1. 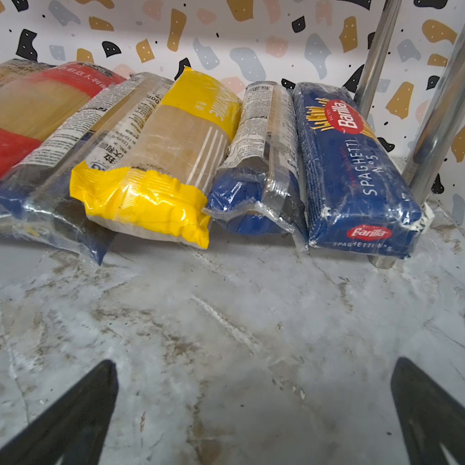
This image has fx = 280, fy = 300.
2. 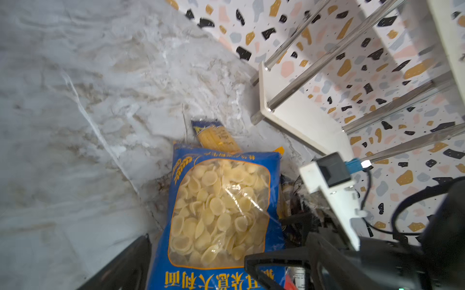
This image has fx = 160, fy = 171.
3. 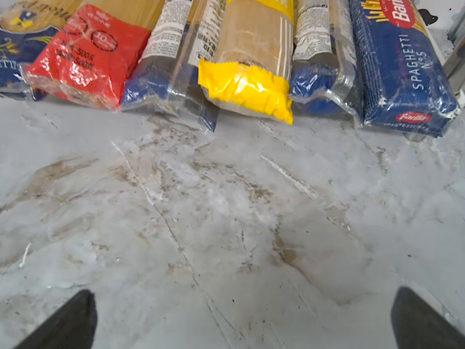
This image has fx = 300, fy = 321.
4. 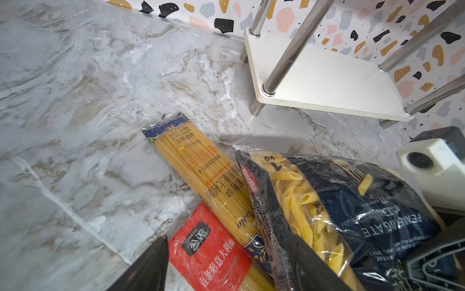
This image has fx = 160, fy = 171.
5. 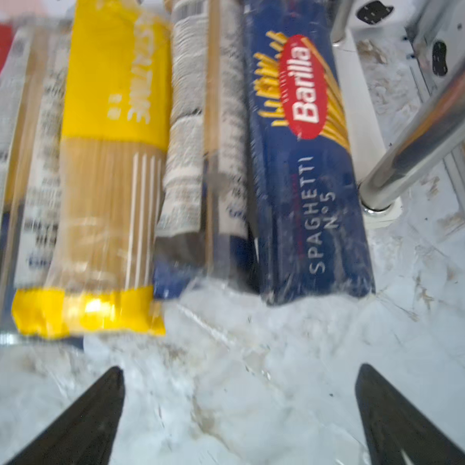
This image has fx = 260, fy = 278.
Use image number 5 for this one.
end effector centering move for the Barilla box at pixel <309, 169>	Right by 5 centimetres and up by 5 centimetres.
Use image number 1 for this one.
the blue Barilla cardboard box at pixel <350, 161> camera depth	20 centimetres.
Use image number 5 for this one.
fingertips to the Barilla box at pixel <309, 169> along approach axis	10 centimetres.
